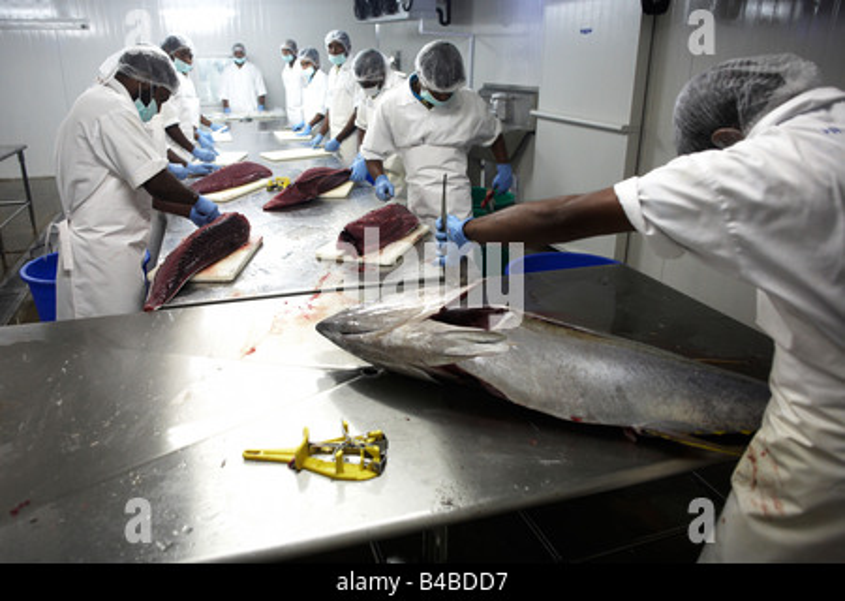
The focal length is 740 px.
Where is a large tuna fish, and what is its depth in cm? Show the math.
Pixel: (551, 367)
Edges: (322, 322), (761, 412)
Size in the image = sqrt((761 - 322)^2 + (412 - 322)^2) = 448 px
Real size ≈ 97.0 cm
Distance from the camera = focal length * real size / size in the image = 740 * 97.0 / 448 = 160.2 cm
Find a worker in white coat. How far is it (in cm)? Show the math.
Pixel: (115, 186)
Edges: (94, 316), (138, 46)
Size in the image = sqrt((138 - 94)^2 + (316 - 46)^2) = 274 px
Real size ≈ 94.3 cm
Distance from the camera = focal length * real size / size in the image = 740 * 94.3 / 274 = 254.7 cm
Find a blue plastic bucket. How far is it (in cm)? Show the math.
Pixel: (554, 261)
Edges: (507, 265), (618, 261)
Size in the image = sqrt((618 - 507)^2 + (265 - 261)^2) = 111 px
Real size ≈ 42.2 cm
Distance from the camera = focal length * real size / size in the image = 740 * 42.2 / 111 = 281.3 cm
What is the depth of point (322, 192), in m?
3.319
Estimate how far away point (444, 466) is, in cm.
145.5
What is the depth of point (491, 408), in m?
1.615
